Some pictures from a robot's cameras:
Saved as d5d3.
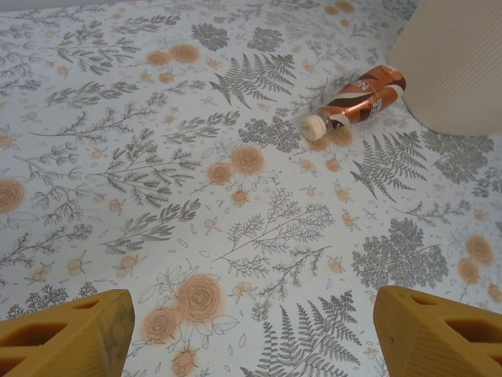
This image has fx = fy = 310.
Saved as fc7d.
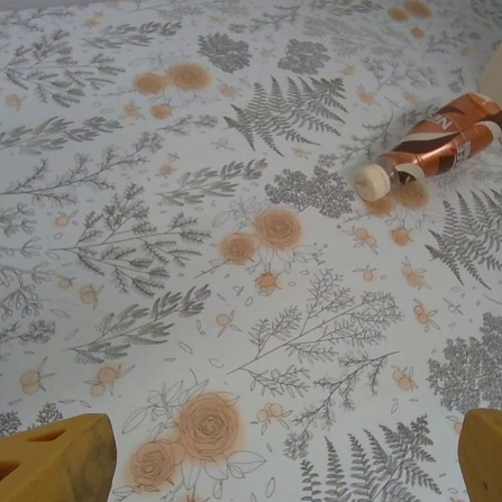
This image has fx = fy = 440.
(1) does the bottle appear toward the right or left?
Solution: Right
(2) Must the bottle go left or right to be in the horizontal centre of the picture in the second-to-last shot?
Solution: Left
